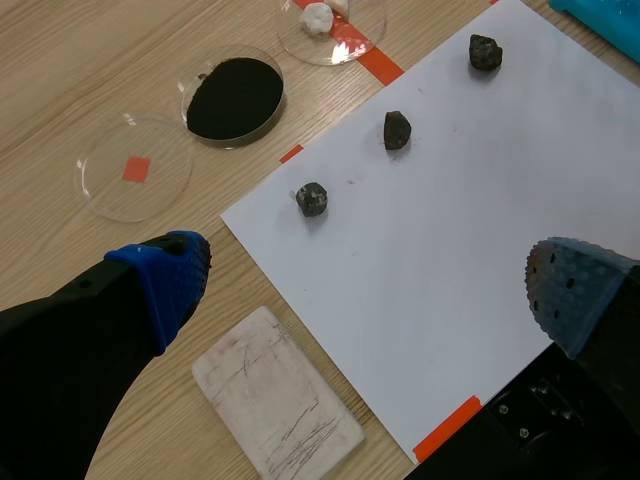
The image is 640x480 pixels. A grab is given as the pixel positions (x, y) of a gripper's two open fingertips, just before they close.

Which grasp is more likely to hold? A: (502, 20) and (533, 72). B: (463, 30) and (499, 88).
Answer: B

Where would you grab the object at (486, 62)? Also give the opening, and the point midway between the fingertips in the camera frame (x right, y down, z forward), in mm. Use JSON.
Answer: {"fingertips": [[443, 60], [522, 59]], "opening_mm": 58, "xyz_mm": [121, -143, 296]}

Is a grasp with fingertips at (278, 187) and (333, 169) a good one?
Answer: No

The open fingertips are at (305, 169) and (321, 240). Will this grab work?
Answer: Yes

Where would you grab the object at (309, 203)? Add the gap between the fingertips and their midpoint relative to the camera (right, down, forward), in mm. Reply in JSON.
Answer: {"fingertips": [[284, 211], [342, 194]], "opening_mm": 42, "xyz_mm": [-7, -31, 275]}

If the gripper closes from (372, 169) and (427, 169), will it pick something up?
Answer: No

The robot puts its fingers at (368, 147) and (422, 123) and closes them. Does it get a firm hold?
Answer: Yes

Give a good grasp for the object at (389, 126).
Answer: [[370, 135], [424, 132]]

